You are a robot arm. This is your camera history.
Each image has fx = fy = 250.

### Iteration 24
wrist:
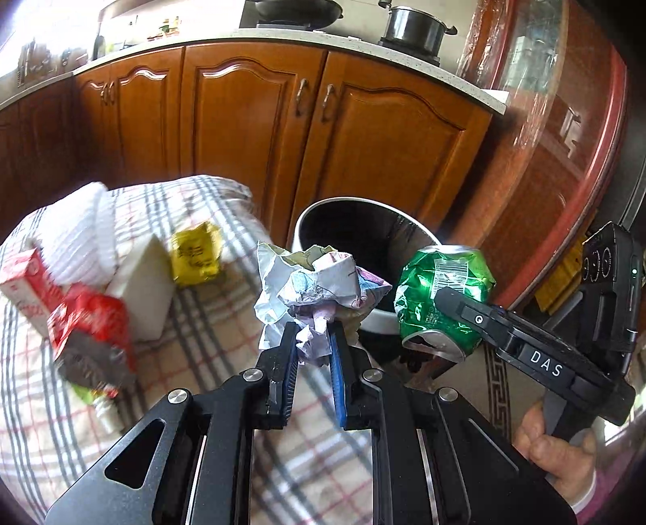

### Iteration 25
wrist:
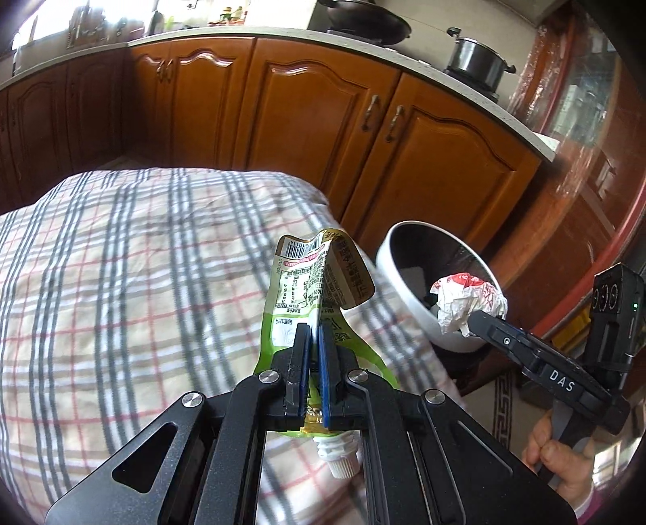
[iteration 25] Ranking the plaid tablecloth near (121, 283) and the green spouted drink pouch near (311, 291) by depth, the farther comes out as the plaid tablecloth.
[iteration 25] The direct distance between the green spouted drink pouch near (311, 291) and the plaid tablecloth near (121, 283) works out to 180 millimetres.
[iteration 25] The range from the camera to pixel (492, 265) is 663 millimetres.
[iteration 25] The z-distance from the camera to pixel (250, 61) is 576 millimetres.
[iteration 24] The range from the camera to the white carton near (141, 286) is 149 millimetres.
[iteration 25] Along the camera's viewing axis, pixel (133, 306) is 169 millimetres out.
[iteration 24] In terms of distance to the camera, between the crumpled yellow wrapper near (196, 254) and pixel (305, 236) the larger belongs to pixel (305, 236).
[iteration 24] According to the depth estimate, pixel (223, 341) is 188 millimetres from the camera.
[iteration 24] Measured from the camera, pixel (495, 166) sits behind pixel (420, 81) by 73 millimetres.
